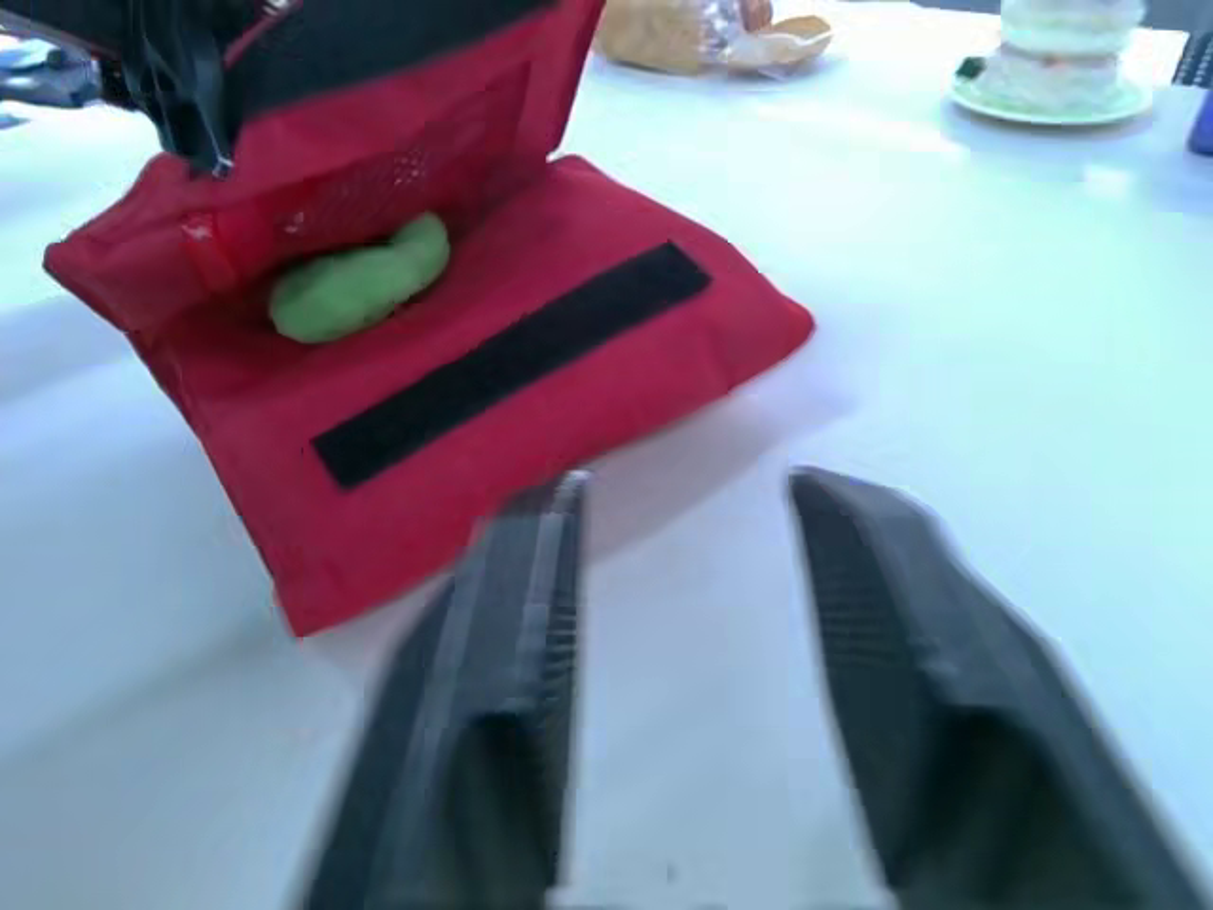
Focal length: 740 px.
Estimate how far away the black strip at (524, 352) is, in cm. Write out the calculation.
True size ≈ 12.7 cm
Endpoints: (326, 465), (691, 259)
Apparent size = √((691 - 326)² + (465 - 259)²) = 419 px
Distance = focal length × true size / apparent size = 740 × 12.7 / 419 = 22.4 cm
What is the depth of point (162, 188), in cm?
21.1
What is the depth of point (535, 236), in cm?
25.3
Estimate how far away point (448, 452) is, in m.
0.203
